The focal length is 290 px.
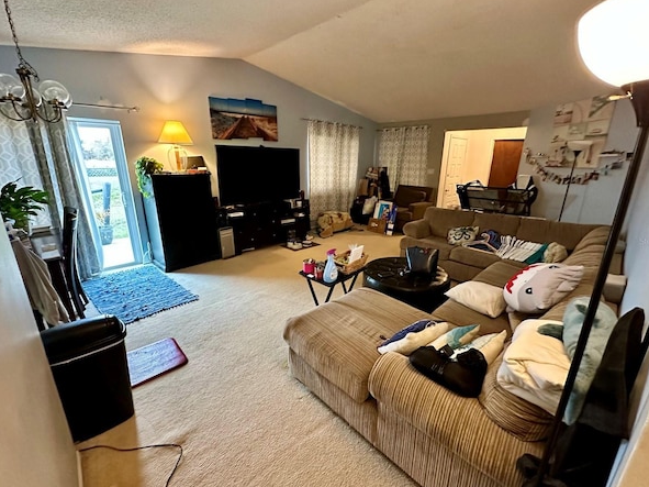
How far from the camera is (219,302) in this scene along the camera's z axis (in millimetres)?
2864

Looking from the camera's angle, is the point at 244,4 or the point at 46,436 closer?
the point at 46,436

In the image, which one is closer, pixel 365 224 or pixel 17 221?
pixel 17 221

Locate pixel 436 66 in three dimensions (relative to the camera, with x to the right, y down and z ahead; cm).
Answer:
(137, -216, 351)

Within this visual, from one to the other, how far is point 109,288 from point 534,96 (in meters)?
5.73

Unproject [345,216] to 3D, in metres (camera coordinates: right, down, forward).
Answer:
(0.41, -0.53, 5.58)

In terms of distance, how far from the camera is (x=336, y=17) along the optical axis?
2.78m

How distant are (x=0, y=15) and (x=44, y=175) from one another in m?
1.42

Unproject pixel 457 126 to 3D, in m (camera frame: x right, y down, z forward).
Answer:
(2.38, -2.08, 5.14)

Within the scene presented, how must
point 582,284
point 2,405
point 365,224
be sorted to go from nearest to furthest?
point 2,405 < point 582,284 < point 365,224

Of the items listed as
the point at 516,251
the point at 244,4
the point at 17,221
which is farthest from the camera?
the point at 516,251

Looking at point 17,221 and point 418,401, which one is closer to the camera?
point 418,401

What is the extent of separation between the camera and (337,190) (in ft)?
19.5

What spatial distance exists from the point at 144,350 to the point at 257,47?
351cm

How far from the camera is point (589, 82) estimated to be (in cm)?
336

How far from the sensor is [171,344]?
2.23 metres

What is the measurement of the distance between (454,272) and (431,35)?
2439 mm

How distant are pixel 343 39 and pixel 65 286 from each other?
3523mm

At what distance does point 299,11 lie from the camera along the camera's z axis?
8.51 feet

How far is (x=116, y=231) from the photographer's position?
3.74m

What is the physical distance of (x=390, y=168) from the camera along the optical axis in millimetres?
6264

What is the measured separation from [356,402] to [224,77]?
4331 millimetres

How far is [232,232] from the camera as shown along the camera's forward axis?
13.5 feet
